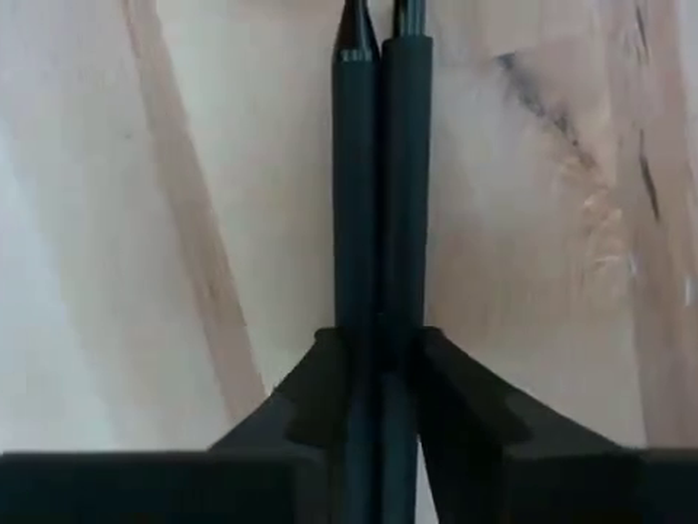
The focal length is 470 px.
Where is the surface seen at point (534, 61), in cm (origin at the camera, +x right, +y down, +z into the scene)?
(3.2, -3.5, 8.3)

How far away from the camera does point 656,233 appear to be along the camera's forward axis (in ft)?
0.308

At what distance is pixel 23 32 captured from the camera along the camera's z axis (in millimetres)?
87

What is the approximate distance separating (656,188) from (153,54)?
98 millimetres

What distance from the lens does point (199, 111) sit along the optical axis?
9.0 cm

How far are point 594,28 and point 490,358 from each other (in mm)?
65

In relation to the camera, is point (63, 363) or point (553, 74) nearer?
point (553, 74)

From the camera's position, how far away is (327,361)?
85mm

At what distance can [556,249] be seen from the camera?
95 millimetres

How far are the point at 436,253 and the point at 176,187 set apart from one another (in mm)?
54

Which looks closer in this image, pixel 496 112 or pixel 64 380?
pixel 496 112

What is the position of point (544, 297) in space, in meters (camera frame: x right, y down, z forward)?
(0.040, 0.007, 0.098)

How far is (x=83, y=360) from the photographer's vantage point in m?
0.105

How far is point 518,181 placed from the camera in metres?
0.089

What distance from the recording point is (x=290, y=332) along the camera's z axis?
102 millimetres

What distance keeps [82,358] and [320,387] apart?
6.4cm

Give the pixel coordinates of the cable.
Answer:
(371, 160)
